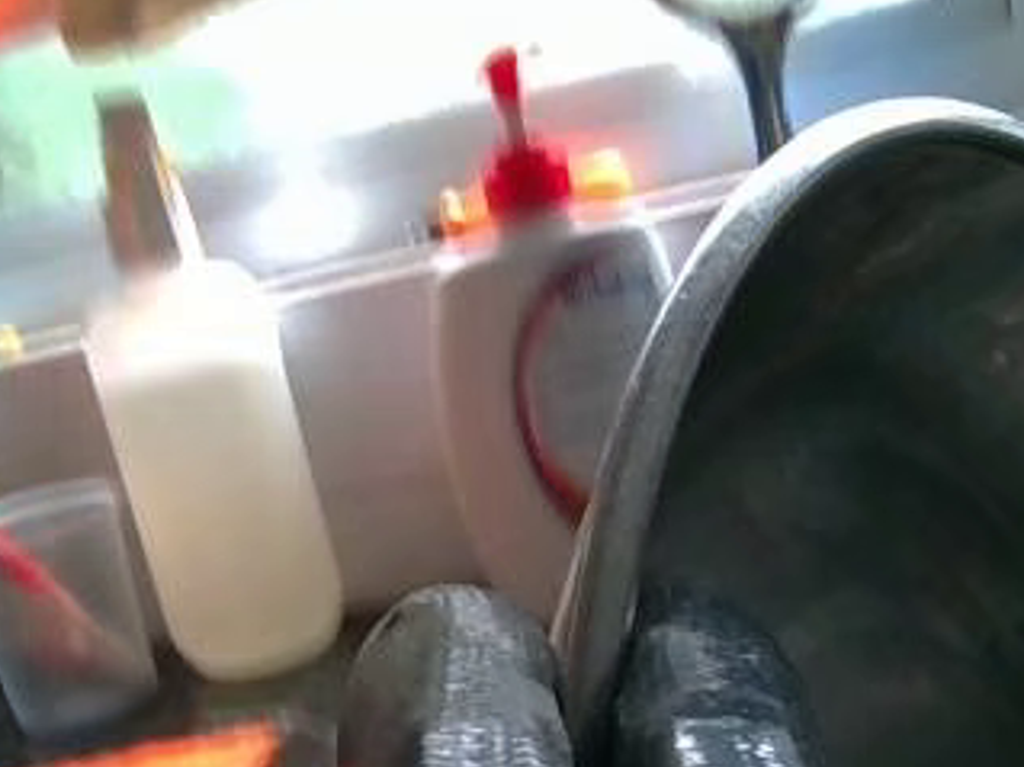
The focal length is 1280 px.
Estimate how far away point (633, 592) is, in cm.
9.2
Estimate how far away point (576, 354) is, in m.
0.409
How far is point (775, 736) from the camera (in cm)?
7.4
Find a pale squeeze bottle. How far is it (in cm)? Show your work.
Location: (226, 502)
Endpoints: (122, 94), (261, 674)
Size in pixels = √((261 - 122)² + (674 - 94)²) = 596 px
Real size ≈ 20.4 cm
Depth = focal length · real size / size in pixels = 1280 · 20.4 / 596 = 43.8 cm
